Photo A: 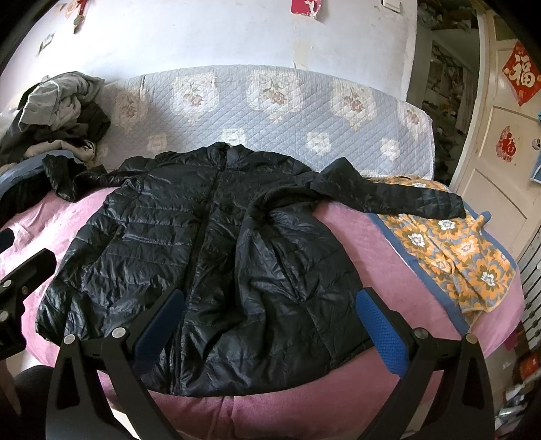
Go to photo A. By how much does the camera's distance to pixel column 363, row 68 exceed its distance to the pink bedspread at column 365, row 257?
26.5 centimetres
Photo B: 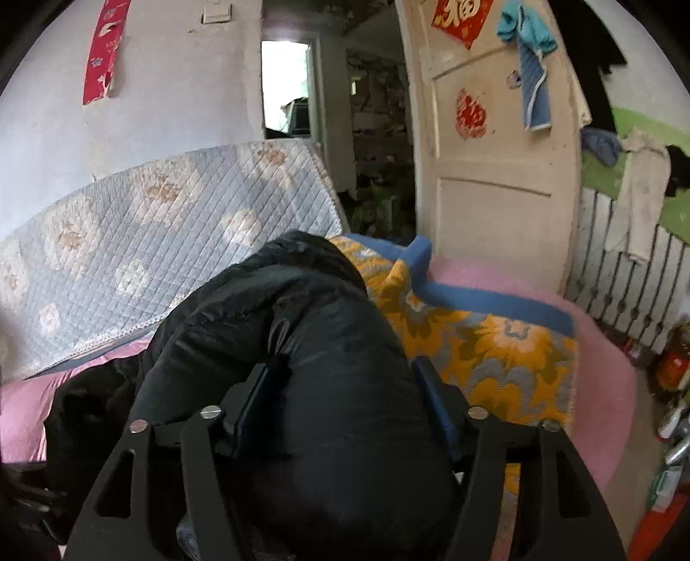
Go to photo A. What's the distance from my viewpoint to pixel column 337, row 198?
48.3 centimetres
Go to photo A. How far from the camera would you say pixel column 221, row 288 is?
26.9 centimetres
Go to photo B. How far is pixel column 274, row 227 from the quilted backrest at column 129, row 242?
37.5 centimetres
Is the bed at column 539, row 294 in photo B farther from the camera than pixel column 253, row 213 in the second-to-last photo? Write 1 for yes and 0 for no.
0
